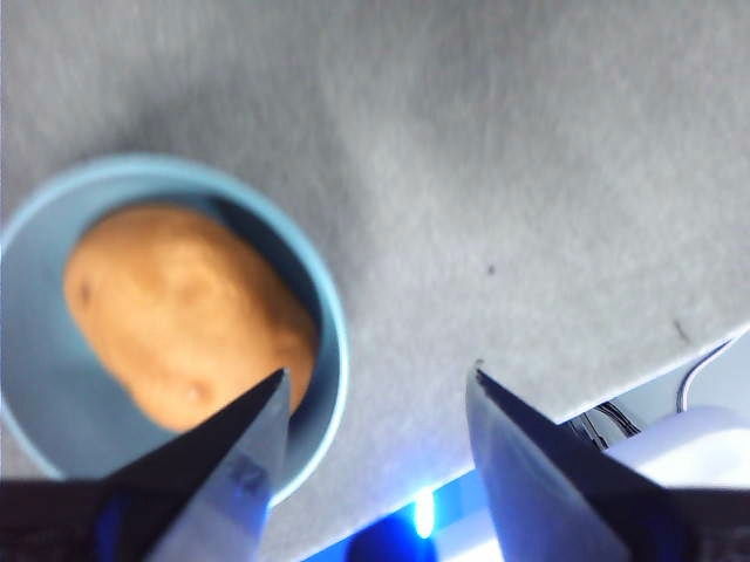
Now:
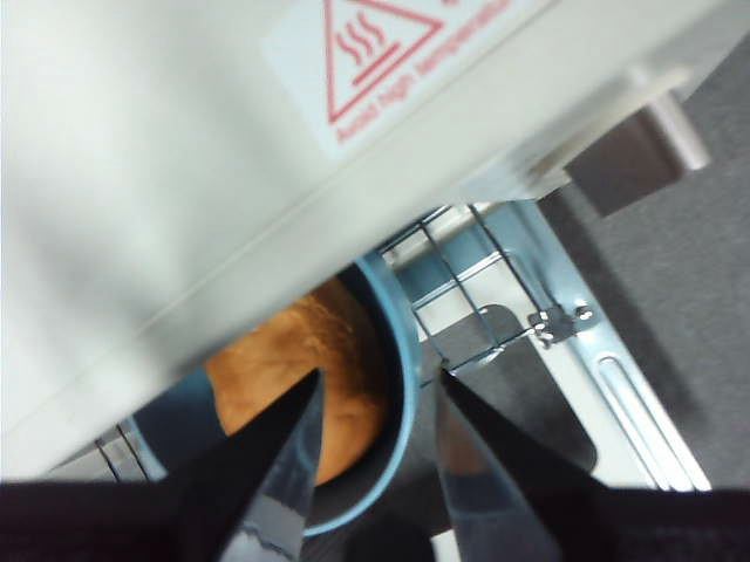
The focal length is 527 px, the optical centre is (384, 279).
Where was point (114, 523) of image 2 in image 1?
on the gripper
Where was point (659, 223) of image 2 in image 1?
out of view
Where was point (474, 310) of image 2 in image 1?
out of view
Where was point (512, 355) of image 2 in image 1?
out of view
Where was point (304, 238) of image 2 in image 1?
out of view
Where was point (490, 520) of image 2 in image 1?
on the gripper
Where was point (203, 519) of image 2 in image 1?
on the gripper
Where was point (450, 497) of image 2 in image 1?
on the gripper
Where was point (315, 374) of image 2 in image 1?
on the gripper
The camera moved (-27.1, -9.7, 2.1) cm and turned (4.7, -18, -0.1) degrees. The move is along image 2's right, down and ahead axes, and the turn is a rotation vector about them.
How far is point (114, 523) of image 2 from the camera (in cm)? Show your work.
In image 1: it moves with the camera, so can't triangulate
Depth ≈ 5.2 cm
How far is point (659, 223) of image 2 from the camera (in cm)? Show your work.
In image 1: out of view, so can't triangulate
Depth ≈ 25.4 cm
